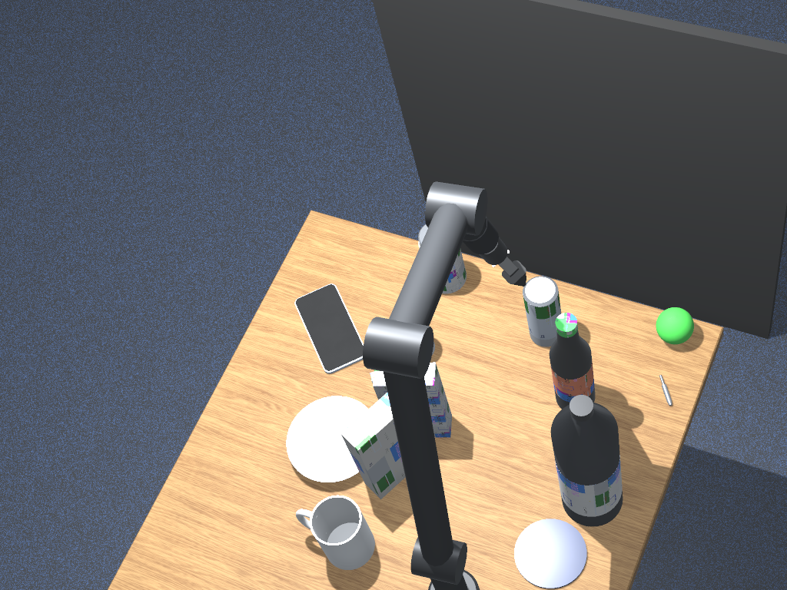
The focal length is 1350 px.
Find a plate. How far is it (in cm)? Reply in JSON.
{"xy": [323, 439], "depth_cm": 209.1}
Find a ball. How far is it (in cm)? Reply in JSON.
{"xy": [675, 326], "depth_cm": 203.1}
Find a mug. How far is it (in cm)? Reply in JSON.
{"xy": [338, 528], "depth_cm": 201.2}
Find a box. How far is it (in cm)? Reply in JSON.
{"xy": [376, 448], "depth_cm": 190.9}
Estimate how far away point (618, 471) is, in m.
1.840
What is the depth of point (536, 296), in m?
2.004
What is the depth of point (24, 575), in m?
2.775
